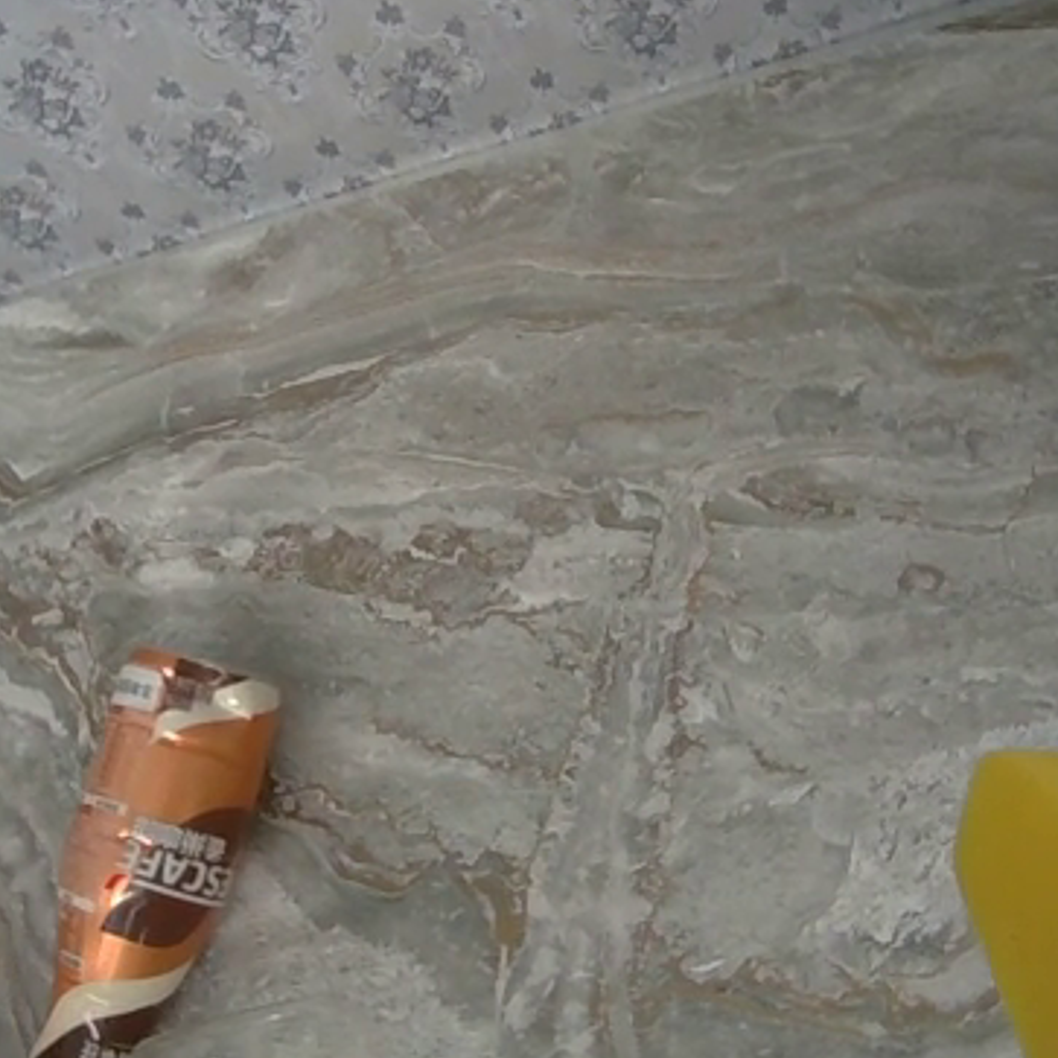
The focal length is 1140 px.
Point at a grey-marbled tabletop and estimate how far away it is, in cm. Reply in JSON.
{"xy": [765, 561], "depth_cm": 40.7}
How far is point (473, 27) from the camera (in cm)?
54.5
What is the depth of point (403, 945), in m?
0.375
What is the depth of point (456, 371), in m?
0.505
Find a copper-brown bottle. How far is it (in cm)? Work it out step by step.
Position in the image: (161, 852)
Edge pixels: (66, 853), (225, 900)
Apparent size = sqrt((225 - 66)^2 + (900 - 853)^2) = 166 px
True size: about 5.5 cm
Depth = focal length * true size / apparent size = 1140 * 5.5 / 166 = 37.8 cm
